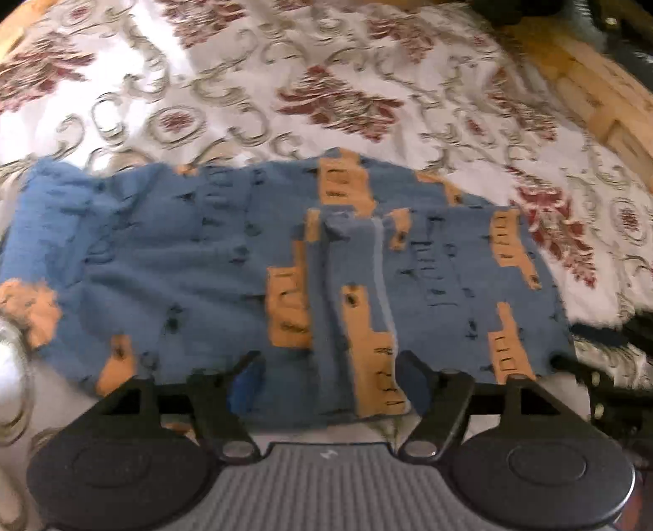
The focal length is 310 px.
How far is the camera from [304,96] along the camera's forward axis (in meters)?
0.343

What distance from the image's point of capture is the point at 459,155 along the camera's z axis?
0.335 meters

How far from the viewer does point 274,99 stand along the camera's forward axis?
325 mm

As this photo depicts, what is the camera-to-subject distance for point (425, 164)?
30.8 cm

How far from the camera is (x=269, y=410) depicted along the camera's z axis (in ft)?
0.456

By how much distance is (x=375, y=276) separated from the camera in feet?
0.646

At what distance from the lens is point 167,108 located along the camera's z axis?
0.261 m

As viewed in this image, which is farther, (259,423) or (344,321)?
(344,321)

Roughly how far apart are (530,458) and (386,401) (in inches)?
4.47

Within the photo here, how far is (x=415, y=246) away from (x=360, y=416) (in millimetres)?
132

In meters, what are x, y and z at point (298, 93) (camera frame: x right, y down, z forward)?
(-0.035, -0.214, 0.346)

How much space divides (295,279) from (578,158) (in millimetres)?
516

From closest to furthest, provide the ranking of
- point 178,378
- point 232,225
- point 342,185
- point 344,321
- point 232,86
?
point 178,378, point 344,321, point 232,225, point 342,185, point 232,86

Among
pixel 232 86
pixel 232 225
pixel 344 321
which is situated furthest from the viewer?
pixel 232 86

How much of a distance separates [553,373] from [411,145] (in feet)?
0.892

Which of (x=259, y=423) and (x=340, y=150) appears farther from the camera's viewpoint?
(x=340, y=150)

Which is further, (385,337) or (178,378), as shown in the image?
(385,337)

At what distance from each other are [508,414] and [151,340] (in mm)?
151

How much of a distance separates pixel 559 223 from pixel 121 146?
47.5 cm

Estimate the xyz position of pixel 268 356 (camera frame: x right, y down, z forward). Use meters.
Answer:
(-0.030, 0.046, 0.154)

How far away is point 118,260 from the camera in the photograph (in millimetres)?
156

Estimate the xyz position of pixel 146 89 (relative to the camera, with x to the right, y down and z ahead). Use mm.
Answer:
(-191, -191, 254)

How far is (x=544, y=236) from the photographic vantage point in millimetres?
281
